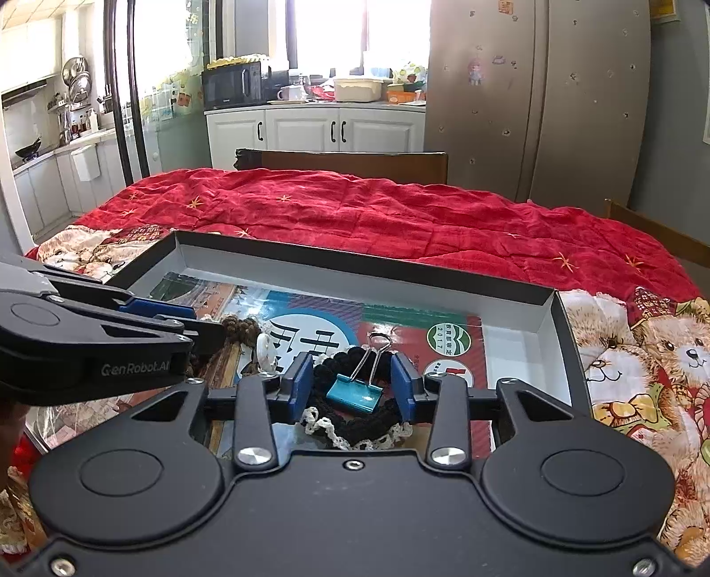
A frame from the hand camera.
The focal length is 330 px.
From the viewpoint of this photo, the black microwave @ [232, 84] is 1.628 metres away.
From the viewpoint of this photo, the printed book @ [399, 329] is 0.217 metres away.
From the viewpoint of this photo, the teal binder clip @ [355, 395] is 0.157 metres away.
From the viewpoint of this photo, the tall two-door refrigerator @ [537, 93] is 0.928 metres away.
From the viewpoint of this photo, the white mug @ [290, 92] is 1.657 metres away.
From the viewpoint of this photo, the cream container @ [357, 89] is 1.576 metres away.
